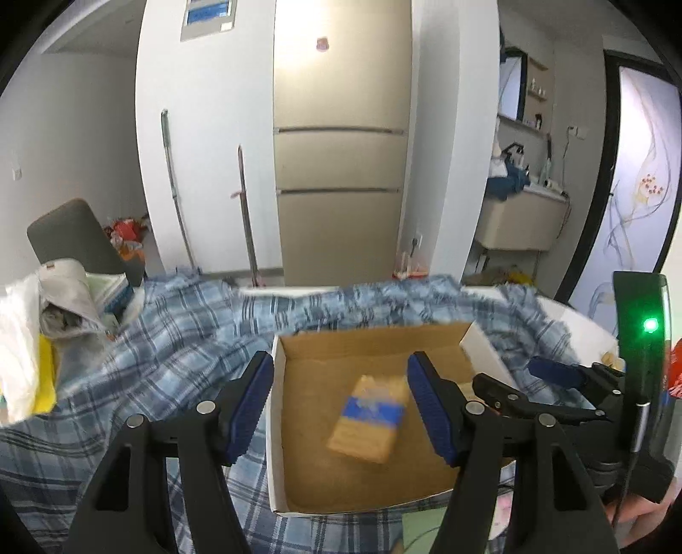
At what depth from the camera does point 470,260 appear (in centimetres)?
186.6

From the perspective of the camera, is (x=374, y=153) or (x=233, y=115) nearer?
(x=374, y=153)

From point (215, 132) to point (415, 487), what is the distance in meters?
1.631

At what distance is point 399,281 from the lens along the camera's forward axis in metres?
0.438

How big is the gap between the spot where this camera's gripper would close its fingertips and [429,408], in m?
0.055

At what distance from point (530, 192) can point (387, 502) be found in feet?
5.177

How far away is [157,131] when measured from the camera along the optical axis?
41.52 inches

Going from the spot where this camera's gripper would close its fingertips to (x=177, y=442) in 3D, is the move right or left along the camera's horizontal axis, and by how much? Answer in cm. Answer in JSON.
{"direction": "left", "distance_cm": 4.8}

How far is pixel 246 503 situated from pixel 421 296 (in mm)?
358

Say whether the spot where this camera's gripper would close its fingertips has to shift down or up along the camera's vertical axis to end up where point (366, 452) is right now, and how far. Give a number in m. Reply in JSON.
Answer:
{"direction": "down", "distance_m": 0.104}

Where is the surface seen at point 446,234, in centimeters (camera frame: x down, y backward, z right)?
(-28.0, -127.7, 55.4)

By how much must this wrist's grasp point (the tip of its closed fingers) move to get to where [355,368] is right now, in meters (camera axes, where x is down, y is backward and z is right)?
(0.057, -0.157, 0.017)

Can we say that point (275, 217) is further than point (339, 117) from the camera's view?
Yes

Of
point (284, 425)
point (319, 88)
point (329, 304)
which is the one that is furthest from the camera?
point (319, 88)

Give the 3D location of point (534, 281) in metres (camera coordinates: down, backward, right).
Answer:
(-0.050, -1.827, 1.677)

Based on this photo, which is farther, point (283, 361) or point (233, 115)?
point (233, 115)

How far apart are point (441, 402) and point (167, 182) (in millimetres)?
1745

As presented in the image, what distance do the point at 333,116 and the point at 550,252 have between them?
1.927 meters

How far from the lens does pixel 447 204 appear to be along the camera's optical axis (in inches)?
46.36

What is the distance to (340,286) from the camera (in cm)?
126.5

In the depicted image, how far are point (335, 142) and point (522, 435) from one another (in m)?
1.016

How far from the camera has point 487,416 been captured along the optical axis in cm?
6.8

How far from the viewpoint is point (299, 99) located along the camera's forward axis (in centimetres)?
76.1

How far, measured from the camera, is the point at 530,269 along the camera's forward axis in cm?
186.6

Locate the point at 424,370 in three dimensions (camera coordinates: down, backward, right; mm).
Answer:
(34, -99, 34)

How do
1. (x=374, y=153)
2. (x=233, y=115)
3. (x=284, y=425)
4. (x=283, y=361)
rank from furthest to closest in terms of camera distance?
1. (x=233, y=115)
2. (x=374, y=153)
3. (x=283, y=361)
4. (x=284, y=425)

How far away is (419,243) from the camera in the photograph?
4.884 ft
